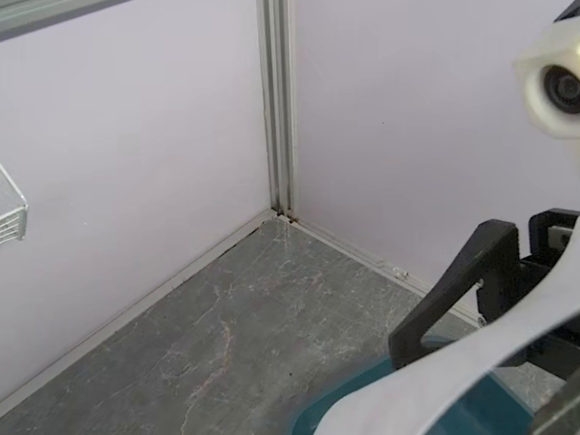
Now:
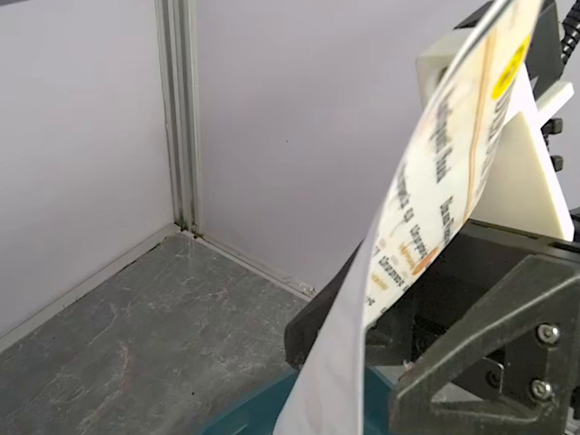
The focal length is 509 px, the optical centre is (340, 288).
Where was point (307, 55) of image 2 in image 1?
[406, 32]
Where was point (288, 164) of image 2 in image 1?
[384, 146]
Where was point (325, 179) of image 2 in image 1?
[422, 160]
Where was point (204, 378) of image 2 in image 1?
[300, 360]
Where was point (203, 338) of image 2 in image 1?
[299, 321]
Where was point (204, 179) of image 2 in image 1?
[300, 164]
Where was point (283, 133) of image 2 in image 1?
[380, 115]
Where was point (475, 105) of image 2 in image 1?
moved
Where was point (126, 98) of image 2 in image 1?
[228, 87]
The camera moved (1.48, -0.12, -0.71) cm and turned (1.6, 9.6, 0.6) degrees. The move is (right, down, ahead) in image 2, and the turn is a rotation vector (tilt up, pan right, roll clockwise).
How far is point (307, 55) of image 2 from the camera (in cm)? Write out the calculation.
In image 1: (406, 32)
Lens distortion: small, but non-square pixels can throw off triangulation
Estimated depth ≈ 66.5 cm
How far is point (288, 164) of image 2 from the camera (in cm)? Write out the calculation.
In image 1: (384, 146)
Lens distortion: small, but non-square pixels can throw off triangulation
Estimated depth ≈ 76.5 cm
